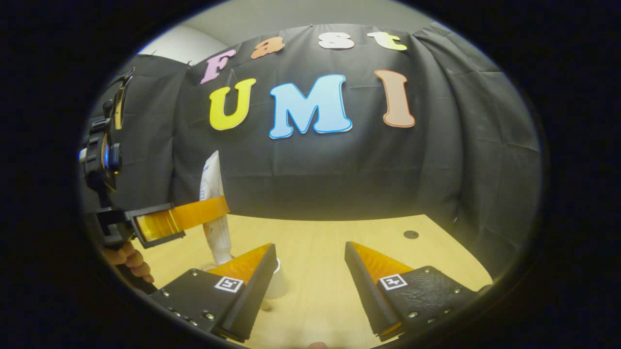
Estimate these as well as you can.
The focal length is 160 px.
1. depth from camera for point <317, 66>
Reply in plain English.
The depth is 51.3 cm.
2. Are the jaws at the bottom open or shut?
Open
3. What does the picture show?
A fisheye view shows gripper jaws over a light wooden table, with another gripper holding a white tube at the left and colourful letters on a black curtain behind.
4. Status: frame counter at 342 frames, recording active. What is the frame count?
The frame counter is at 342 frames.
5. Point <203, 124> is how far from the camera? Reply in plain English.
68.4 cm from the camera.
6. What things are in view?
Grippers, white tube, wooden table, black curtain, colourful letters, part of a hand
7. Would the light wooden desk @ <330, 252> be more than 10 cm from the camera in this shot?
Yes.
